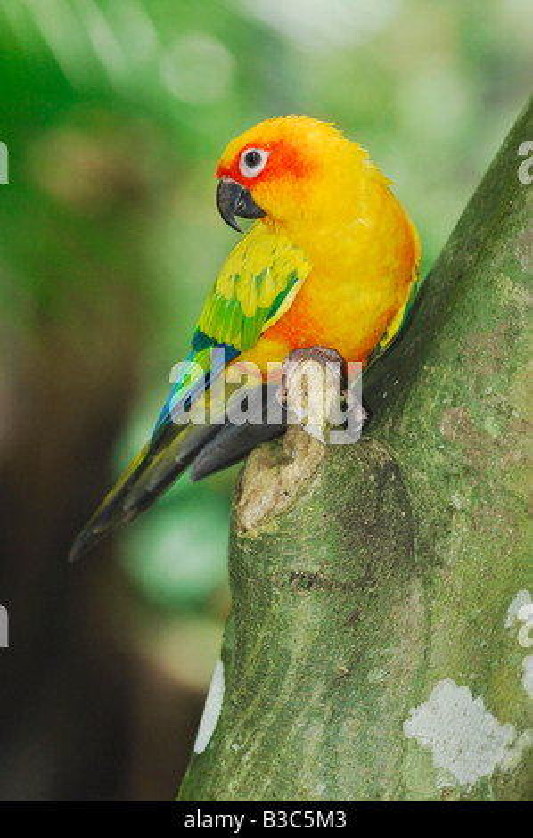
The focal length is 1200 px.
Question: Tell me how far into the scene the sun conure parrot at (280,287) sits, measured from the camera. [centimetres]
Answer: About 60.4 centimetres.

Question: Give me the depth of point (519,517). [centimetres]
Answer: I'd say 52.9 centimetres.

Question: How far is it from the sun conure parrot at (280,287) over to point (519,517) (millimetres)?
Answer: Looks like 169 millimetres.

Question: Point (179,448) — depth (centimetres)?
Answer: I'd say 66.3 centimetres.

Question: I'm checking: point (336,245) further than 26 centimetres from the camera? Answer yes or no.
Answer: yes

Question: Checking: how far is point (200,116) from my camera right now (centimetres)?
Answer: Close to 83.5 centimetres.

